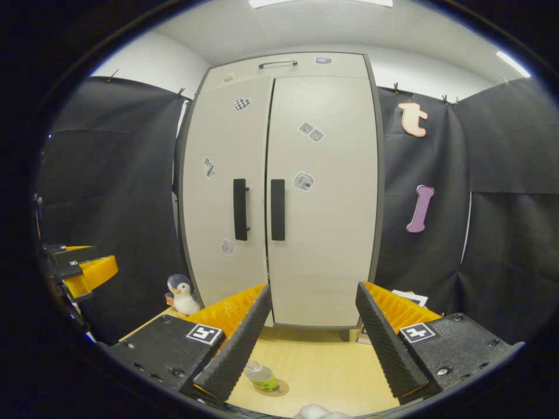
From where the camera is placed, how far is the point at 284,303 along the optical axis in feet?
1.384

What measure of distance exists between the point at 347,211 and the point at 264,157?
0.221 m

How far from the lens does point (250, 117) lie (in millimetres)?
387

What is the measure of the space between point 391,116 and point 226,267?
3.693 ft

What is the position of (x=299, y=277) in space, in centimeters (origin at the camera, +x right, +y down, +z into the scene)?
(4.2, 17.8, 40.1)

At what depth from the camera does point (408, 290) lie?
839 millimetres

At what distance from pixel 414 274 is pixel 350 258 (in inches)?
32.39

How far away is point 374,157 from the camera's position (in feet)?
1.171

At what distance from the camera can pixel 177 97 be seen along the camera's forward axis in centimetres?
87.3

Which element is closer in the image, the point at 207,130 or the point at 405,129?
the point at 207,130

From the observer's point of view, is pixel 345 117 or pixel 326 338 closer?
pixel 345 117

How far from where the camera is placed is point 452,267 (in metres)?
0.707

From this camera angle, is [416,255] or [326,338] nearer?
[326,338]

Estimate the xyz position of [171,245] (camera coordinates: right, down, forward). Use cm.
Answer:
(-69.3, 24.8, 101.6)

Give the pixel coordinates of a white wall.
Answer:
(145, 61)

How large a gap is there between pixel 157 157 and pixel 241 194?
2.861ft

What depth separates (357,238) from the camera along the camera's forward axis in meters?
0.378

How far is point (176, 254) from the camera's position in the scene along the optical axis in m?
1.041
